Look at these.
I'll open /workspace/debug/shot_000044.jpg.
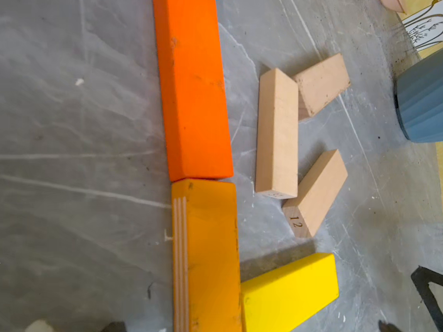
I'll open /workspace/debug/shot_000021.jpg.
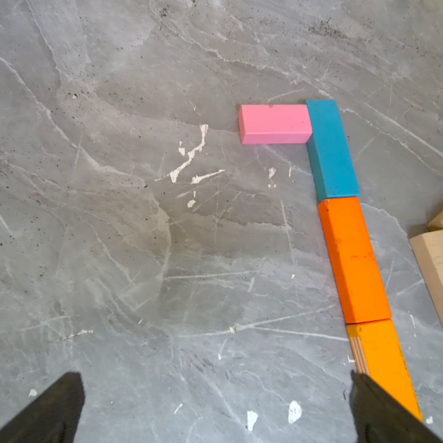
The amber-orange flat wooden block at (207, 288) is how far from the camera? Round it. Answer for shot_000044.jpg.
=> Approximately 11 centimetres.
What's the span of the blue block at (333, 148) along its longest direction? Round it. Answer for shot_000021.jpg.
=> Approximately 9 centimetres.
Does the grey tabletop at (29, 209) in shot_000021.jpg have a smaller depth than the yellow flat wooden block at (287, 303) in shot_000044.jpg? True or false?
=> False.
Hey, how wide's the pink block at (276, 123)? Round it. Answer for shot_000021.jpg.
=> Approximately 3 centimetres.
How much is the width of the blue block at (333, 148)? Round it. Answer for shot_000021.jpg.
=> Approximately 3 centimetres.
